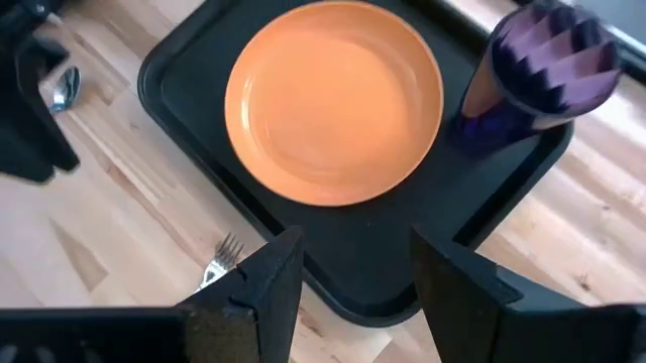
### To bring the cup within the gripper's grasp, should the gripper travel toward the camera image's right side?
Yes.

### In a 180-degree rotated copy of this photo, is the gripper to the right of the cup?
Yes.

